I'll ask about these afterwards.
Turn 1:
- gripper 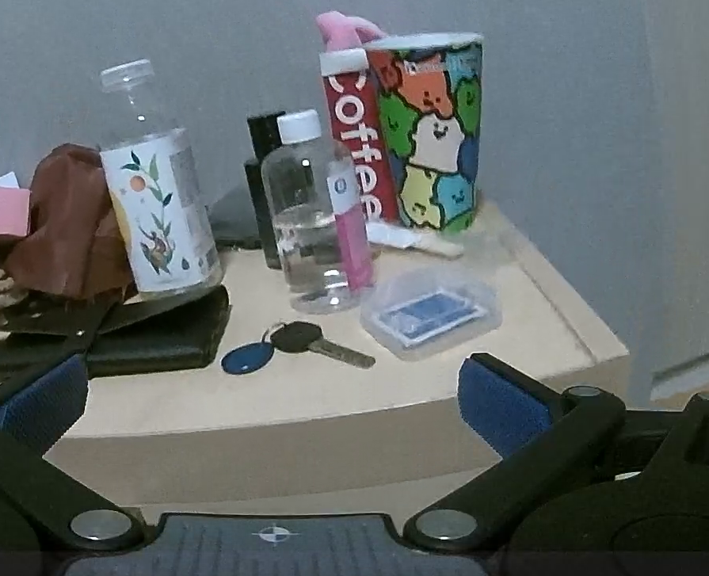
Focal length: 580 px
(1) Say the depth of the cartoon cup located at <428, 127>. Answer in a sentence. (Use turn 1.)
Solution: I'd say 0.411m.
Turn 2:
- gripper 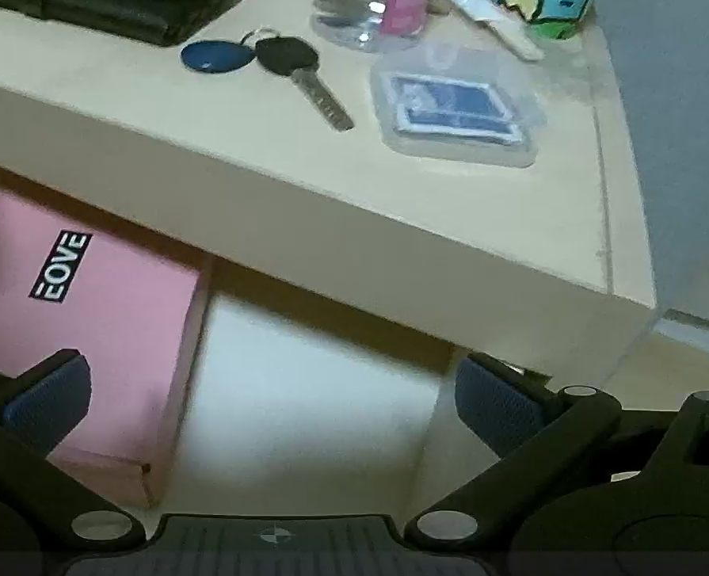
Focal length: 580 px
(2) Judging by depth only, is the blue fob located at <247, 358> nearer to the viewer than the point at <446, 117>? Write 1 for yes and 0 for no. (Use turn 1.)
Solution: 1
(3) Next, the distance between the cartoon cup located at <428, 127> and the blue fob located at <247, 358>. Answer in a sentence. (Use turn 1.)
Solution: They're about 0.210m apart.
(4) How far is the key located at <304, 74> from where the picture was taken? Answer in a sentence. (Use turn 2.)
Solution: The camera is 0.234m from the key located at <304, 74>.
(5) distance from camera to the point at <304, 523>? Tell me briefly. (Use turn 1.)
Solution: Maybe 0.063m.
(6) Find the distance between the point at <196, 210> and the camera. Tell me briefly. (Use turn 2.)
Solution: Roughly 0.211m.
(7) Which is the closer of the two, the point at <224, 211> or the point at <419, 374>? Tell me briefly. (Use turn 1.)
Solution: Looks like the point at <419, 374>.
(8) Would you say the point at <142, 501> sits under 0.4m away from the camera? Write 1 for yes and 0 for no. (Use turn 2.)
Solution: 1
